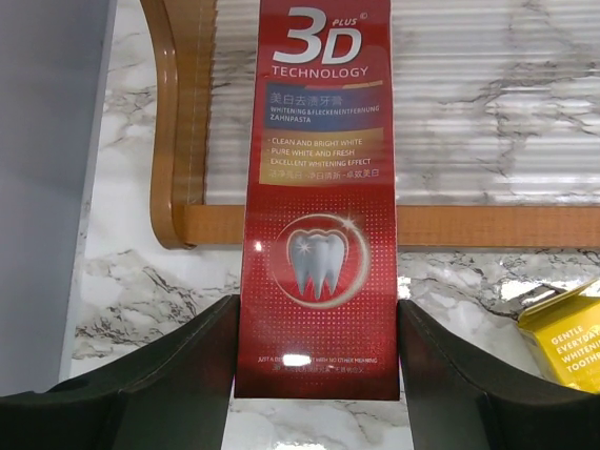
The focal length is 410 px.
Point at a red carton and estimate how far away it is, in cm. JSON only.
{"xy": [319, 210], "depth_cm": 14.3}
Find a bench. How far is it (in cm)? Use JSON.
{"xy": [126, 305], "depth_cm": 23.1}
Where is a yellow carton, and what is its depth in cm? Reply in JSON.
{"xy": [584, 342], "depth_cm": 17.8}
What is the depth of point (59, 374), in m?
0.251
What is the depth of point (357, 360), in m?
0.133
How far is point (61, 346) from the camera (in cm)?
25.9
